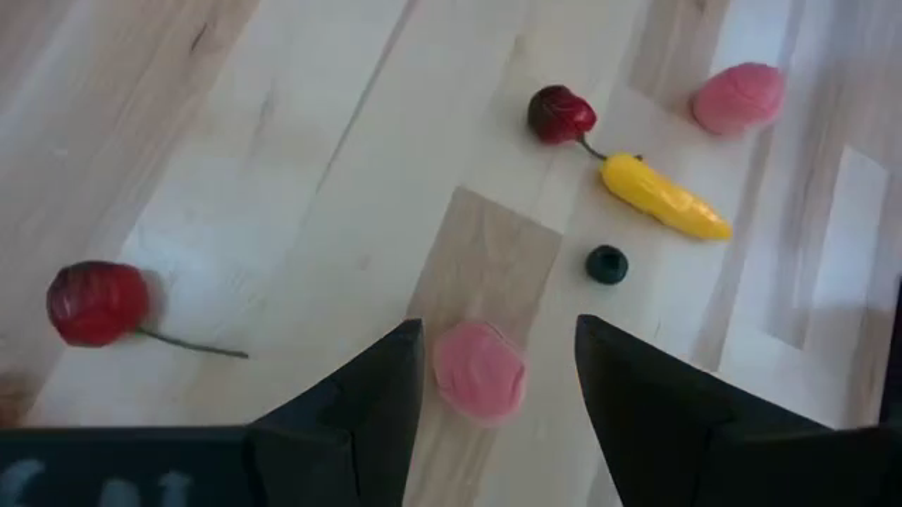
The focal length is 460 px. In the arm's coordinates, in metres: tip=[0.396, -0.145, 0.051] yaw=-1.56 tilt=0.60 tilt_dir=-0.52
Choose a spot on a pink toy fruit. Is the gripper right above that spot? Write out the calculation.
Pink toy fruit: pixel (479, 369)
Going straight down, the gripper lands at: (437, 336)
Offset right in the picture ~ 0.011 m
Offset up in the picture ~ -0.010 m
Picture right, in the arm's axes = (cos(yaw), sin(yaw)) = (cos(-1.56), sin(-1.56)) = (0.011, -1.000)
Picture up, in the arm's axes = (-sin(yaw), cos(yaw)) = (1.000, 0.011)
Move = offset right * picture right + offset up * picture up = 0.011 * (0.011, -1.000) + (-0.010) * (1.000, 0.011) = (-0.010, -0.011) m
Goal = tip + move = (0.396, -0.145) + (-0.010, -0.011) = (0.386, -0.156) m
Distance to move = sqrt((-0.010)**2 + (-0.011)**2) = 0.015 m
Lined up (within 0.02 m)? 0.015 < 0.02, so yes
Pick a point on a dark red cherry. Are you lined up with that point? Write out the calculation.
Dark red cherry: pixel (561, 114)
Going straight down, the gripper lands at: (437, 336)
Offset right in the picture ~ 0.042 m
Offset up in the picture ~ 0.080 m
Picture right, in the arm's axes = (cos(yaw), sin(yaw)) = (cos(-1.56), sin(-1.56)) = (0.011, -1.000)
Picture up, in the arm's axes = (-sin(yaw), cos(yaw)) = (1.000, 0.011)
Move = offset right * picture right + offset up * picture up = 0.042 * (0.011, -1.000) + 0.080 * (1.000, 0.011) = (0.080, -0.041) m
Goal = tip + move = (0.396, -0.145) + (0.080, -0.041) = (0.476, -0.186) m
Distance to move = sqrt(0.080**2 + (-0.041)**2) = 0.090 m
Lined up (within 0.02 m)? 0.090 >= 0.02, so no
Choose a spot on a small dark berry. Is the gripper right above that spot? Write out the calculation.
Small dark berry: pixel (606, 264)
Going straight down, the gripper lands at: (437, 336)
Offset right in the picture ~ 0.066 m
Offset up in the picture ~ 0.027 m
Picture right, in the arm's axes = (cos(yaw), sin(yaw)) = (cos(-1.56), sin(-1.56)) = (0.011, -1.000)
Picture up, in the arm's axes = (-sin(yaw), cos(yaw)) = (1.000, 0.011)
Move = offset right * picture right + offset up * picture up = 0.066 * (0.011, -1.000) + 0.027 * (1.000, 0.011) = (0.028, -0.066) m
Goal = tip + move = (0.396, -0.145) + (0.028, -0.066) = (0.424, -0.211) m
Distance to move = sqrt(0.028**2 + (-0.066)**2) = 0.072 m
Lined up (within 0.02 m)? 0.072 >= 0.02, so no
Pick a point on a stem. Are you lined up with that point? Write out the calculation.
Stem: pixel (192, 347)
Going straight down, the gripper lands at: (437, 336)
Offset right in the picture ~ -0.076 m
Offset up in the picture ~ -0.003 m
Picture right, in the arm's axes = (cos(yaw), sin(yaw)) = (cos(-1.56), sin(-1.56)) = (0.011, -1.000)
Picture up, in the arm's axes = (-sin(yaw), cos(yaw)) = (1.000, 0.011)
Move = offset right * picture right + offset up * picture up = -0.076 * (0.011, -1.000) + (-0.003) * (1.000, 0.011) = (-0.004, 0.076) m
Goal = tip + move = (0.396, -0.145) + (-0.004, 0.076) = (0.392, -0.069) m
Distance to move = sqrt((-0.004)**2 + 0.076**2) = 0.076 m
Lined up (within 0.02 m)? 0.076 >= 0.02, so no
